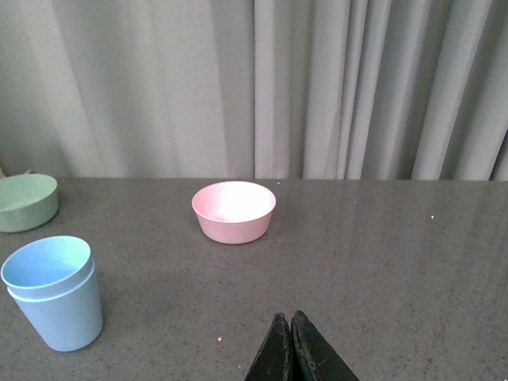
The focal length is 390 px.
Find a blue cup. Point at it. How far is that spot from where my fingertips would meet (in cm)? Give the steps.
Where the fingertips would meet: at (287, 322), depth ≈ 10.0 cm
Blue cup: at (49, 274), depth ≈ 38.5 cm
Ahead = object depth - fingertip depth = 38.5 - 10.0 = 28.5 cm
Right of the fingertips ≈ -21.7 cm
Down from the fingertips ≈ 1.6 cm
Straight-line distance = √(ahead² + right² + down²) = √(28.5² + (-21.7)² + 1.6²) = 35.9 cm
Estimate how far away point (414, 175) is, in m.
0.741
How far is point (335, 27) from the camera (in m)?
0.553
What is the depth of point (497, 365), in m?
0.372
